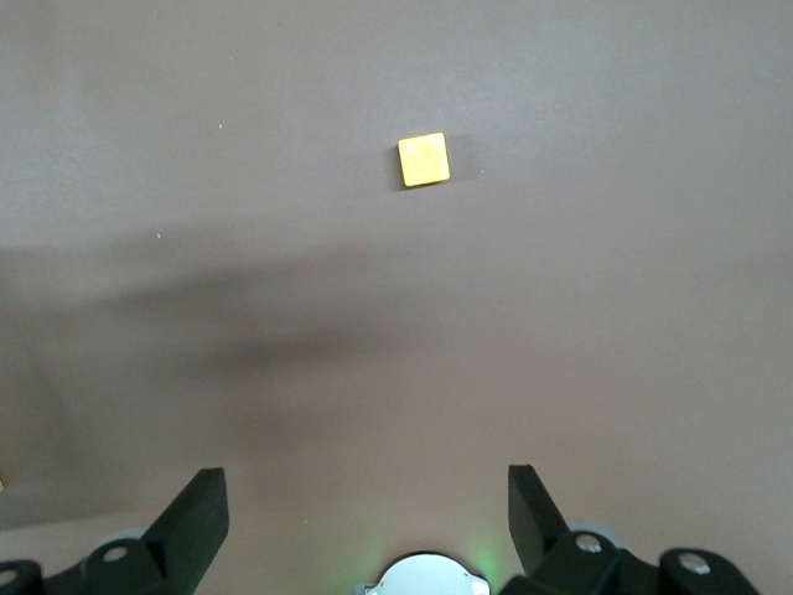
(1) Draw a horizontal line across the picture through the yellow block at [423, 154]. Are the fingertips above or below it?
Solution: below
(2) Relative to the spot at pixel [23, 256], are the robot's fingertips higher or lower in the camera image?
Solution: lower
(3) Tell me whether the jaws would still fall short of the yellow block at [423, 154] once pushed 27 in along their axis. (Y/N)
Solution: N
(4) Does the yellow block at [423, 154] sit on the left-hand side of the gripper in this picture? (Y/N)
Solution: N
